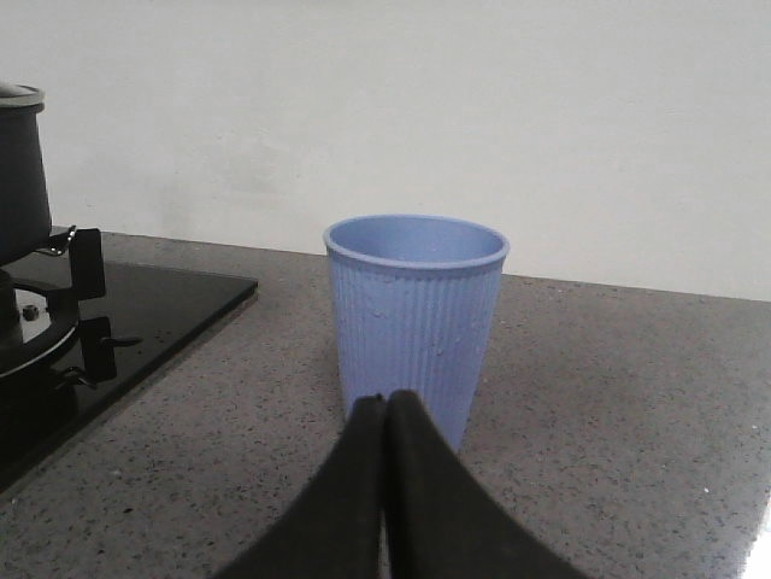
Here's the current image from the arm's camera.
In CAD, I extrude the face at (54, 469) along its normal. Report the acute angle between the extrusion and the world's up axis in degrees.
0

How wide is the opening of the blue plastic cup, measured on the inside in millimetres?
79

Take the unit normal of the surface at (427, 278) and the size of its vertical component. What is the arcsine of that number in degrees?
8

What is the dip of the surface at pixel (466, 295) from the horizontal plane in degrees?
83

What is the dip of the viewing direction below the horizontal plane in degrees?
21

